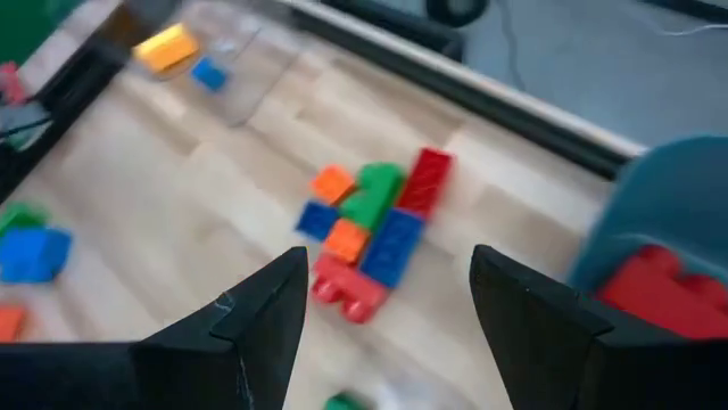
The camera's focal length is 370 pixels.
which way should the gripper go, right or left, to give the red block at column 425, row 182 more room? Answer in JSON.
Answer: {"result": "left"}
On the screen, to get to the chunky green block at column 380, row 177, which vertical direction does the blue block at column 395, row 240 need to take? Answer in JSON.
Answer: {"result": "up"}
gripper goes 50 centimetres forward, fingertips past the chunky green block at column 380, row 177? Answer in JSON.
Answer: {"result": true}
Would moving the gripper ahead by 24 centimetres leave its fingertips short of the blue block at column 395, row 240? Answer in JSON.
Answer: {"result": false}
